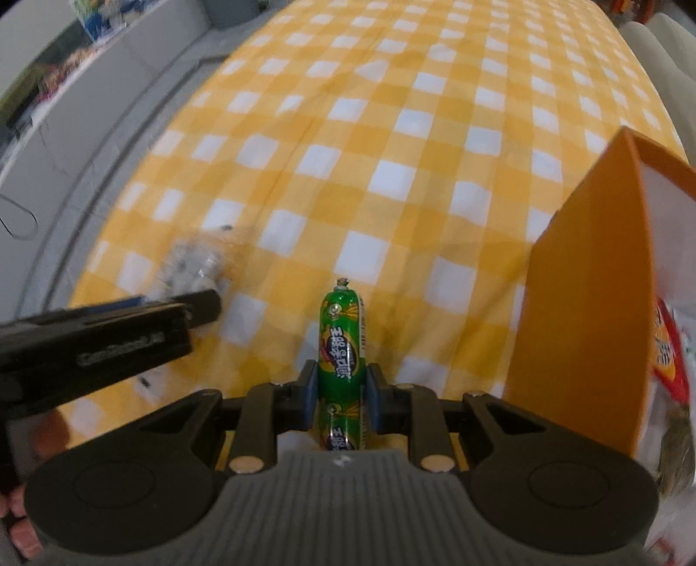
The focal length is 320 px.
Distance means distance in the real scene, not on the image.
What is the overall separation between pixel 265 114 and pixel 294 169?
78 millimetres

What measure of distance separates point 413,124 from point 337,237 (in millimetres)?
115

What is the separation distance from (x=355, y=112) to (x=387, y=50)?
11.4 cm

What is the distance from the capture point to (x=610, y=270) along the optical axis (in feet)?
0.286

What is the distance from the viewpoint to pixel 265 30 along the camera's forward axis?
1.036 feet

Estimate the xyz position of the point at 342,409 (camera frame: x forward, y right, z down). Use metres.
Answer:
(0.126, -0.001, 0.047)

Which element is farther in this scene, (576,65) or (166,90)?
(166,90)

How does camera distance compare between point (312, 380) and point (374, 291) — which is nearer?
point (312, 380)

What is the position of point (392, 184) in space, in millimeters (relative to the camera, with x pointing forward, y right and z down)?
(211, 33, -74)

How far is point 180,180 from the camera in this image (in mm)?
238

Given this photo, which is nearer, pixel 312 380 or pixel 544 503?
pixel 544 503

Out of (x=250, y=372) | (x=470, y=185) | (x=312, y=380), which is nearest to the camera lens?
(x=312, y=380)

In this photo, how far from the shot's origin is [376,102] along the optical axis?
240mm

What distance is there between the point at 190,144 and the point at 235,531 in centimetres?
30.1

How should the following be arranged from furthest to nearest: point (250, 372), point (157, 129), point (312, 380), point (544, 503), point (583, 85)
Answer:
point (157, 129) > point (583, 85) > point (250, 372) > point (312, 380) > point (544, 503)

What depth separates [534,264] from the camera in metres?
0.171

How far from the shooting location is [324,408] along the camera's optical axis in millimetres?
128

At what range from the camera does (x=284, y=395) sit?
0.325 ft

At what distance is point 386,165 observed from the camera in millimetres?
217

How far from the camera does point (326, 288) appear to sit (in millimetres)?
194

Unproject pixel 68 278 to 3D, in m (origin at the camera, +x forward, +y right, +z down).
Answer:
(0.750, -0.857, -0.044)

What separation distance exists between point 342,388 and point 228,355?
0.302ft

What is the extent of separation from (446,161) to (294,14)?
341 mm
